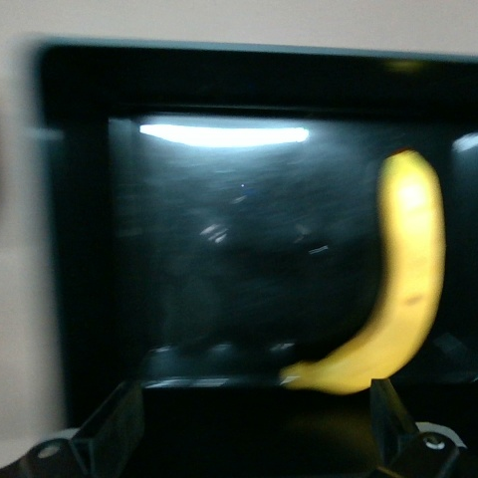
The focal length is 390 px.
Looking at this frame, should the TCP go left to align with the banana near x=406, y=284? Return a boolean.
False
does the gripper need to shift left to line up with the box near x=71, y=249
Return a boolean.
True
How far does the arm still need to advance before the fingertips are even with the box near x=71, y=249 (centimetres)?
6.3
Work out whether, in its camera frame, the gripper shifts up or down to point straight at the box near x=71, y=249.
up
